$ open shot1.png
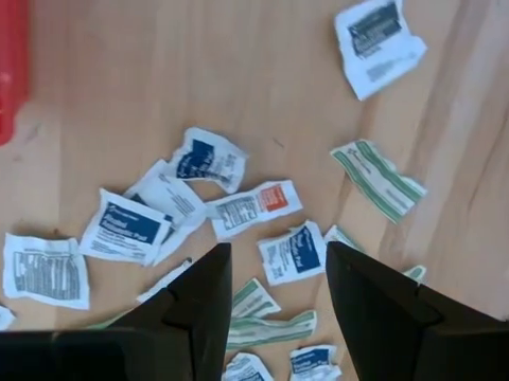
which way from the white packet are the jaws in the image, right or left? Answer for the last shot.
right
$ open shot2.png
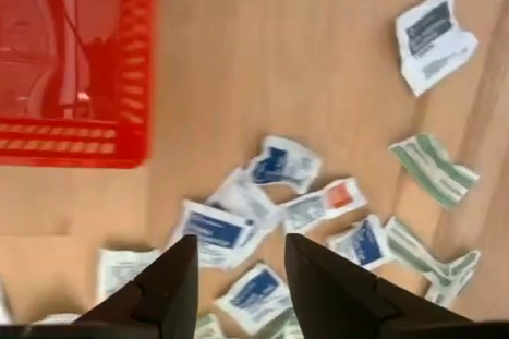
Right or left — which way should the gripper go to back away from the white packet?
left
